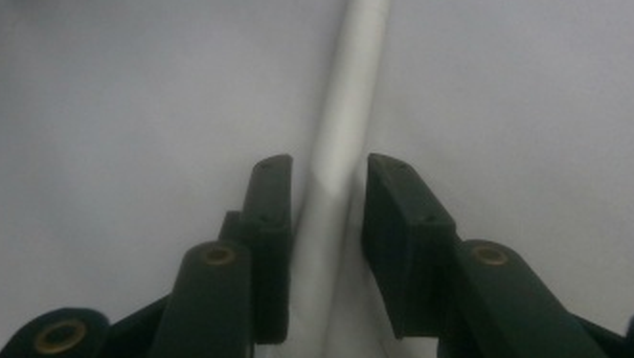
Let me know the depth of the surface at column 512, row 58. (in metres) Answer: 0.129 m
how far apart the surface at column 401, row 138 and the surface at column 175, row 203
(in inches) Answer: 2.6 in
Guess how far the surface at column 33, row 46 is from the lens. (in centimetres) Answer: 12.7 cm
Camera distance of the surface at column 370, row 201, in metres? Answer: 0.090 m
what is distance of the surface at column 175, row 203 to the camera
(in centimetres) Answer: 11.4 cm
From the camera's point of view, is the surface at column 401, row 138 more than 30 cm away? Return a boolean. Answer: False
